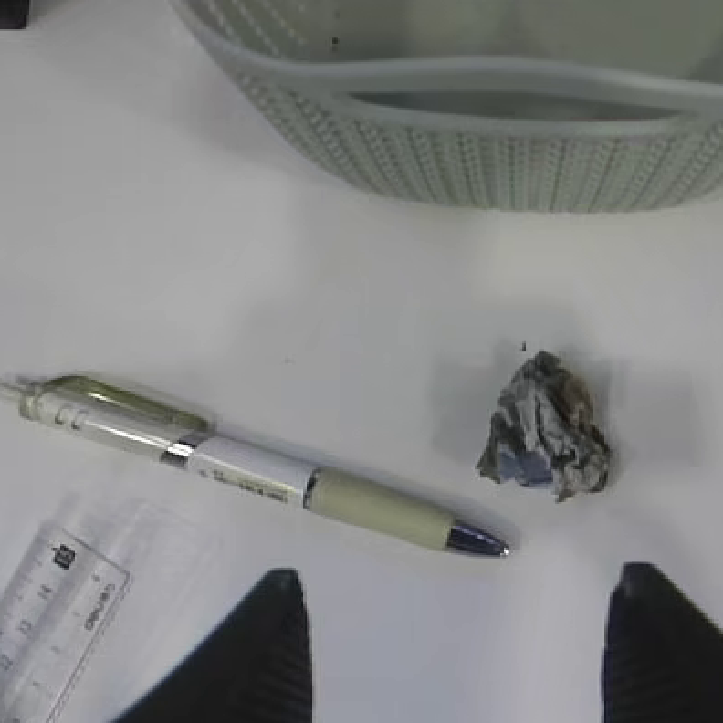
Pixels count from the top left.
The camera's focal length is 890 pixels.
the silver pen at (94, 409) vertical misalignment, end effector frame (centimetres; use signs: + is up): -3.0
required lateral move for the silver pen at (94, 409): left
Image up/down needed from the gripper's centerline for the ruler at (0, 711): down
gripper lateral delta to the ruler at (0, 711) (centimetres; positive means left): 11.5
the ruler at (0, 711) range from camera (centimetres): 23.3
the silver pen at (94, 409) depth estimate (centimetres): 24.4
